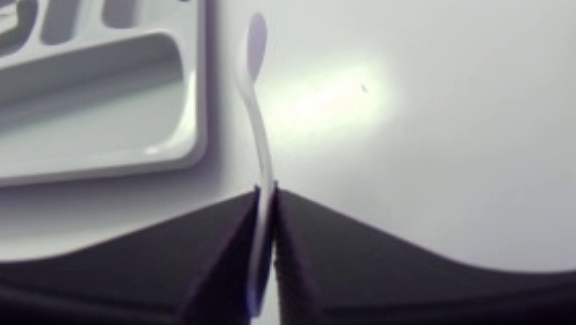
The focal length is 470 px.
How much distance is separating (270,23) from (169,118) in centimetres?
8.8

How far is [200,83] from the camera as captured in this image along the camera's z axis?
0.25 metres

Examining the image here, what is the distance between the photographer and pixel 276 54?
0.28 m

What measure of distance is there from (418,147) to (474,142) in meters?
0.03

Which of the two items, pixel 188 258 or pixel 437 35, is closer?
pixel 188 258

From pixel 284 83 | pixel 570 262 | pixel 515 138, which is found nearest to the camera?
pixel 570 262

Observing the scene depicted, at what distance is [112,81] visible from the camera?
29.6 cm

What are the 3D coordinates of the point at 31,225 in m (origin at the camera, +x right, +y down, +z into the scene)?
(-0.172, 0.049, 0.283)

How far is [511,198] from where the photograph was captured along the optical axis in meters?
0.21

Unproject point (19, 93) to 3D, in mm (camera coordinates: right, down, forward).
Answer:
(-200, -44, 303)

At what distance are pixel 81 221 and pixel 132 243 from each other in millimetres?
236

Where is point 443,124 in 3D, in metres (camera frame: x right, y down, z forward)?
(0.082, -0.018, 0.236)

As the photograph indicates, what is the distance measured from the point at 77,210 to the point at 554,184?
277 mm

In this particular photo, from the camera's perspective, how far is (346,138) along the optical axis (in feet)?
0.81

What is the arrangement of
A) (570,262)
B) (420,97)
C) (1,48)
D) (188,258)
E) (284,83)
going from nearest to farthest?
1. (188,258)
2. (570,262)
3. (420,97)
4. (284,83)
5. (1,48)

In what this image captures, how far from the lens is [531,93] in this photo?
227 millimetres

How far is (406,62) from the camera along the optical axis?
9.99 inches

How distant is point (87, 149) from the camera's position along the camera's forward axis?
11.39 inches

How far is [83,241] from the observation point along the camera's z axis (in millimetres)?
269

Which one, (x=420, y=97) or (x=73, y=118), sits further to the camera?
(x=73, y=118)

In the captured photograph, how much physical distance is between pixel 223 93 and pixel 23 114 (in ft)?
0.55

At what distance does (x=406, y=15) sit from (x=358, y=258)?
0.758 ft
